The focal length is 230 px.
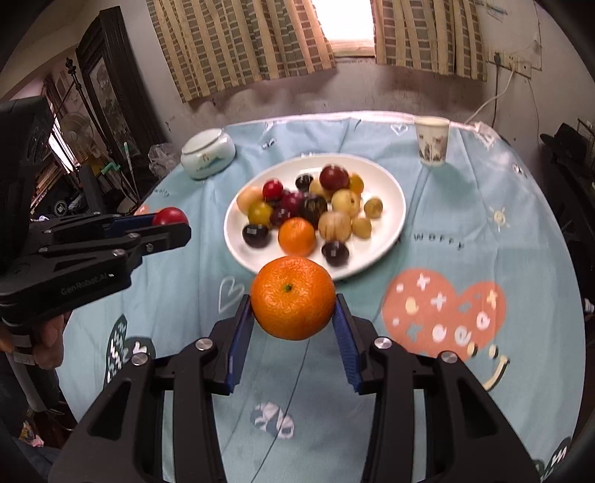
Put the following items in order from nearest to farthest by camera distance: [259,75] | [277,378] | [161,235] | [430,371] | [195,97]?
[430,371], [161,235], [277,378], [259,75], [195,97]

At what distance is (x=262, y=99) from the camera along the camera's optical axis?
40.09 inches

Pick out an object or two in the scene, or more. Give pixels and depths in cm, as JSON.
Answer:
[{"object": "red fruit", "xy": [169, 216], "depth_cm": 15.1}, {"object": "plate", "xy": [391, 182], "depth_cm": 30.2}]

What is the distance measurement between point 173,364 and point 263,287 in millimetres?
56

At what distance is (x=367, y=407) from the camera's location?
0.539ft

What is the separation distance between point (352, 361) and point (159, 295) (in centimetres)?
32.6

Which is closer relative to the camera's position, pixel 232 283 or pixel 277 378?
pixel 277 378

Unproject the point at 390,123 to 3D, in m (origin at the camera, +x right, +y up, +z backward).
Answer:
(0.235, 0.294, -0.471)

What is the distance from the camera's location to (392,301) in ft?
0.734

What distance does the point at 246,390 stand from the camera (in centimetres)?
19.8

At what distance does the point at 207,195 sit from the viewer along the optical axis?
428mm

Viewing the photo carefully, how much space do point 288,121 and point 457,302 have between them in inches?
23.80

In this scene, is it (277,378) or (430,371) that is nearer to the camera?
(430,371)

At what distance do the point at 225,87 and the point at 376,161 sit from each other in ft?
3.331

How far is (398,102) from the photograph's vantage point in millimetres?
816

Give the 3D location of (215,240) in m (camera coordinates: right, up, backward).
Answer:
(-0.125, 0.003, -0.346)

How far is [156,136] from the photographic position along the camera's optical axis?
1275 millimetres

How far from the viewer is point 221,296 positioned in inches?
11.01
